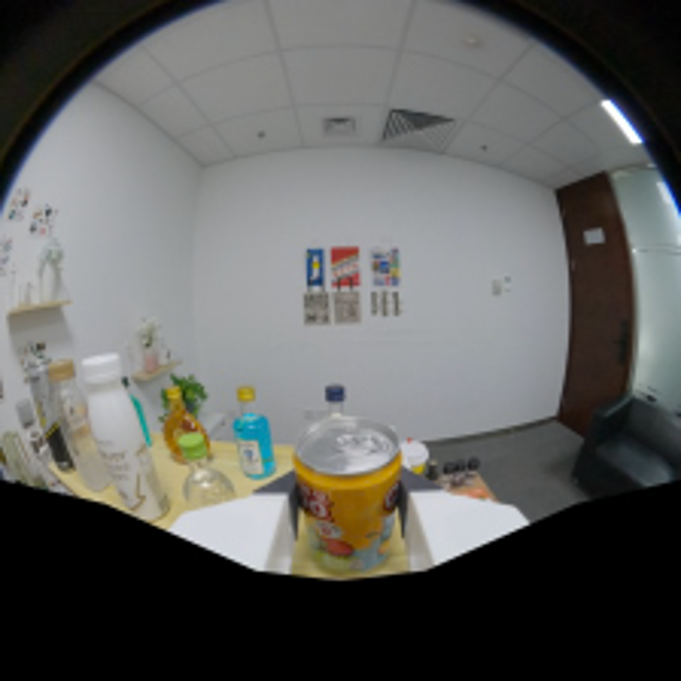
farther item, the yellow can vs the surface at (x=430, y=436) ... surface at (x=430, y=436)
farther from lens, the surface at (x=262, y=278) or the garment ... not visible
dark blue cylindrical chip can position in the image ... dark blue cylindrical chip can not found
